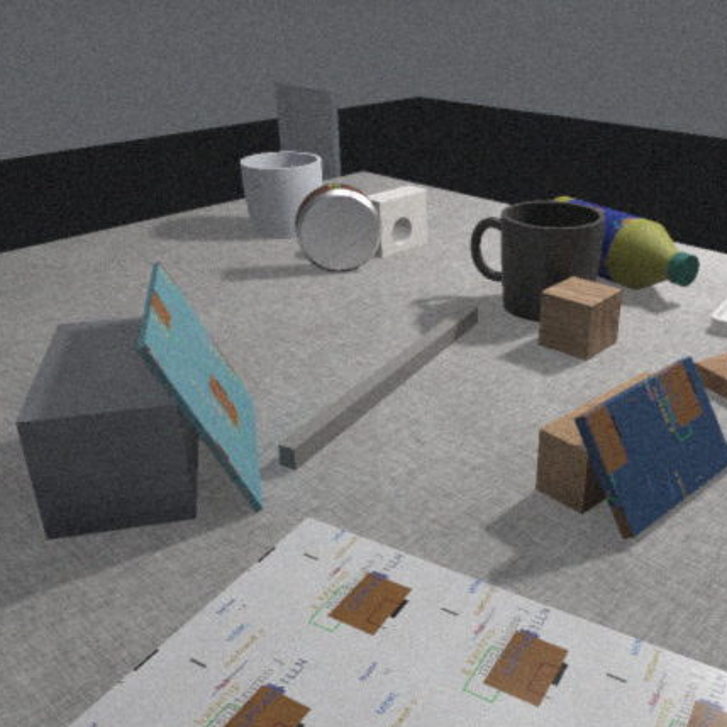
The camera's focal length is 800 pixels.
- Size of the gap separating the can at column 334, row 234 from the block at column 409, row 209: 0.8 centimetres
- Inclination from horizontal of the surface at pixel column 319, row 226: 90 degrees
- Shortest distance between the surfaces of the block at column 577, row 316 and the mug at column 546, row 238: 0.8 centimetres
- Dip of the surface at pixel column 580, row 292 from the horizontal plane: 1 degree
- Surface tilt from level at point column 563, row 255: 88 degrees
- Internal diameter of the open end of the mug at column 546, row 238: 8.1 centimetres
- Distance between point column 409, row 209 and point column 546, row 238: 24.4 centimetres
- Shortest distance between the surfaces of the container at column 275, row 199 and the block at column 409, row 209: 8.9 centimetres
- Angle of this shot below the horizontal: 26 degrees
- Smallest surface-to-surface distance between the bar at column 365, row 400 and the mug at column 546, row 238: 3.6 centimetres
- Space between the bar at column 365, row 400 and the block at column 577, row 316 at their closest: 6.3 centimetres
